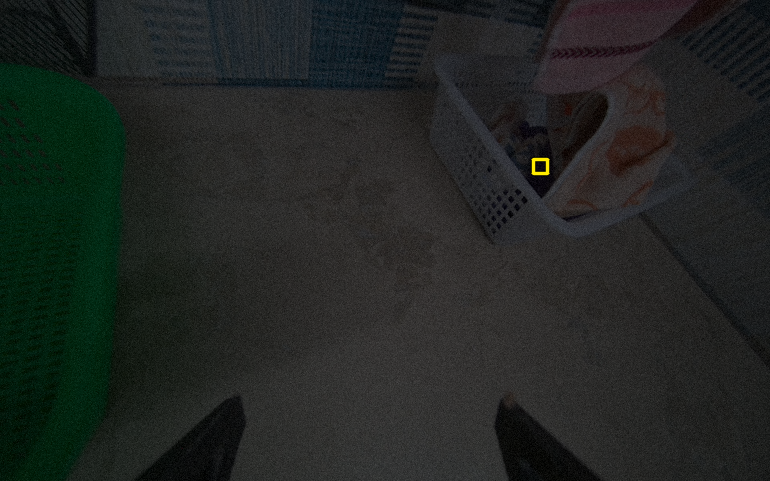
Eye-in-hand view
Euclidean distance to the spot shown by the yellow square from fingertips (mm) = 337
